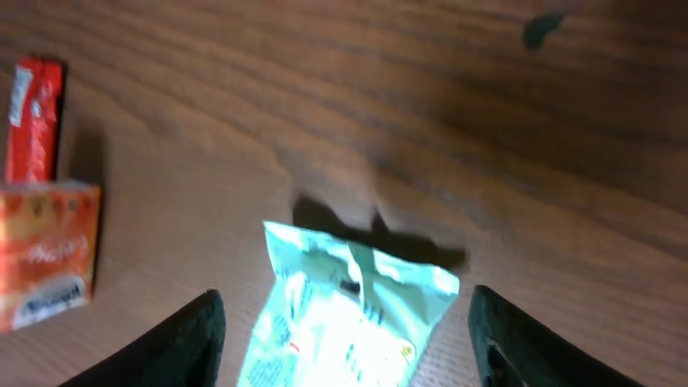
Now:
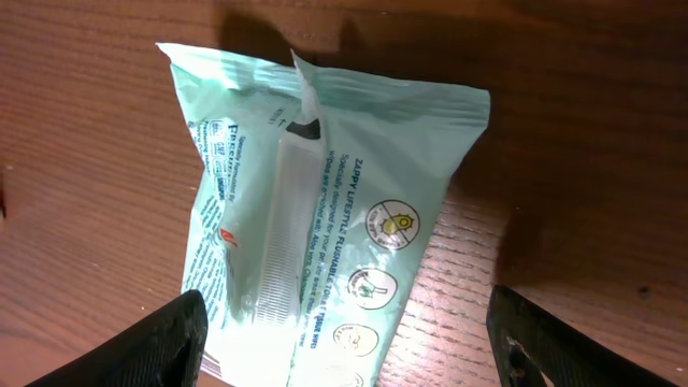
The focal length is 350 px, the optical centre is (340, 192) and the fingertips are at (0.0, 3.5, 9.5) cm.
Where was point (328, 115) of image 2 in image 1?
[364, 278]
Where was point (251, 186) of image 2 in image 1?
[314, 318]
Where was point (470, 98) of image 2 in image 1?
[448, 279]
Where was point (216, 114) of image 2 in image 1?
[294, 268]
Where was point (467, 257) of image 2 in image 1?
[444, 370]
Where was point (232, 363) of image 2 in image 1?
out of view
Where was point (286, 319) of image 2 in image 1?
out of view
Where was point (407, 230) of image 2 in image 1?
[408, 355]
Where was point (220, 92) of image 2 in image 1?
[297, 253]
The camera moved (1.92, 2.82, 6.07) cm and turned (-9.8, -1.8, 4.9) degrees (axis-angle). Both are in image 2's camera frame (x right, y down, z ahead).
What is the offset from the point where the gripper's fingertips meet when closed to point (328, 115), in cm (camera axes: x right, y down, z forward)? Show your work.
Same point in image 1: (364, 278)
Lens distortion: small
With the camera's turn undone = (364, 278) rotated by (9.8, 1.8, -4.9) degrees = (379, 214)
Disparity in y = 214 − 115 = 99 px
Pixels from centre = 214 − 192 = 22 px
Depth = (focal length × move down − pixels from centre × move ahead) / disparity = (350 × 2.82 − 22 × 6.07) / 99 = (987 − 133.54) / 99 = 853.46 / 99 = 8.6 cm
Right of the camera = (x − centre x) × depth / focal length = (328 − 340) × 8.6 / 350 = -0.3 cm
Down from the camera = (y − centre y) × depth / focal length = (115 − 192) × 8.6 / 350 = -1.9 cm
From the fingertips = (right, down, depth) − fingertips = (-0.3, -1.9, 8.6) − (0.0, 3.5, 9.5) = (-0.3, -5.4, -0.9) cm
Between the fingers? no
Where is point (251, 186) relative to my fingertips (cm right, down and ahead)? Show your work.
Same point in image 1: (314, 318)
Lens distortion: small
With the camera's turn undone = (314, 318) rotated by (9.8, 1.8, -4.9) degrees = (334, 255)
Disparity in x = 334 − 251 = 83 px
Pixels from centre = 334 − 340 = -6 px
Depth = (focal length × move right − pixels from centre × move ahead) / disparity = (350 × 1.92 − (-6) × 6.07) / 83 = (672 − (-36.42)) / 83 = 708.42 / 83 = 8.5 cm
Right of the camera = (x − centre x) × depth / focal length = (251 − 340) × 8.5 / 350 = -2.2 cm
Down from the camera = (y − centre y) × depth / focal length = (186 − 192) × 8.5 / 350 = -0.1 cm
From the fingertips = (right, down, depth) − fingertips = (-2.2, -0.1, 8.5) − (0.0, 3.5, 9.5) = (-2.2, -3.6, -1.0) cm
Between the fingers? no
